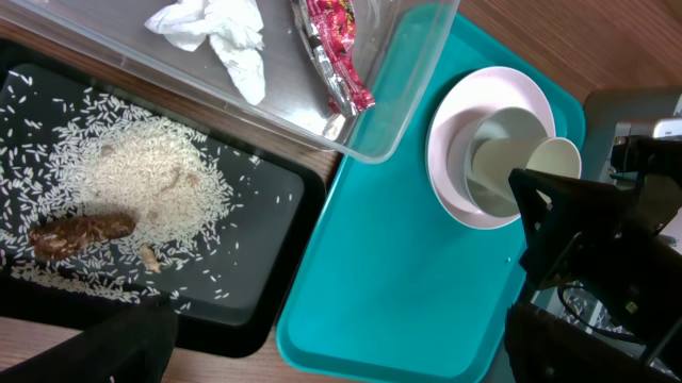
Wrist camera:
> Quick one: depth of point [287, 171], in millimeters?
~339 mm
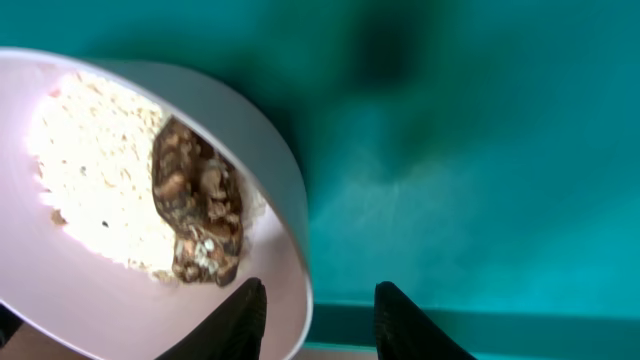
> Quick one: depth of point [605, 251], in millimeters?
~117 mm
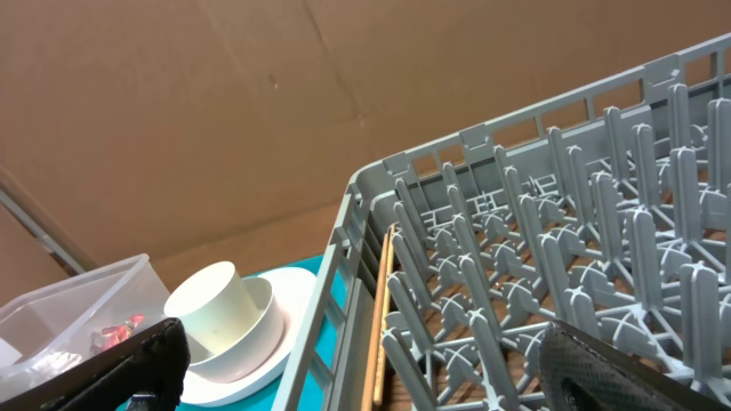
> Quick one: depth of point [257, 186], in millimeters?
~686 mm
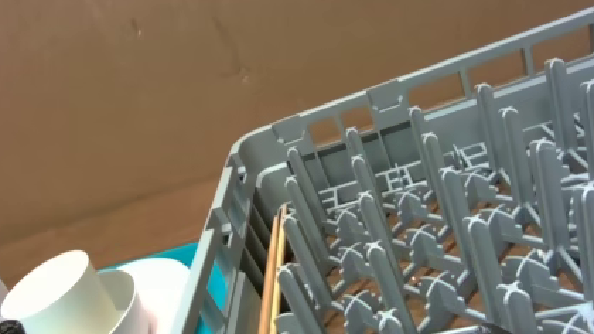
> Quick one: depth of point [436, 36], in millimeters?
~560 mm
